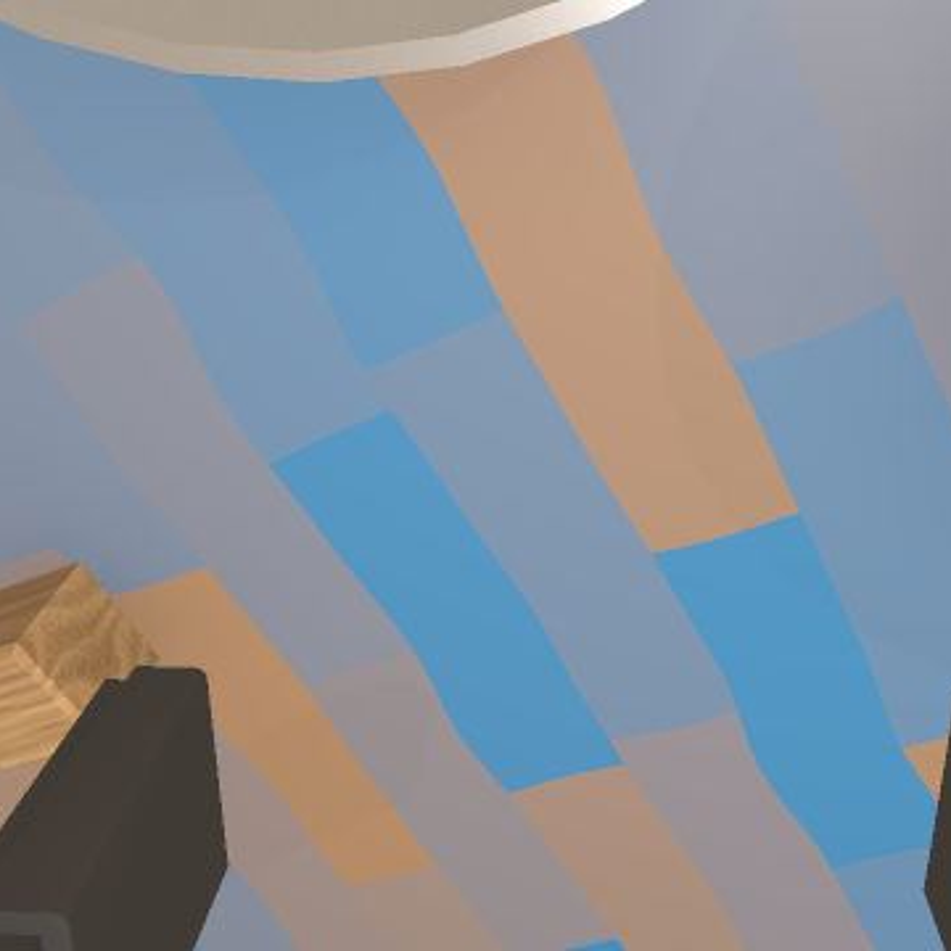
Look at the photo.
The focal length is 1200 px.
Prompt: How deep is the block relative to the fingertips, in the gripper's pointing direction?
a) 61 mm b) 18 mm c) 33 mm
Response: a

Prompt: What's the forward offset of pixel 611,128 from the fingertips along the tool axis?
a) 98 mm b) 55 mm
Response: b

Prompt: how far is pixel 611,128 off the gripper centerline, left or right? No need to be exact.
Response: 3 mm right.

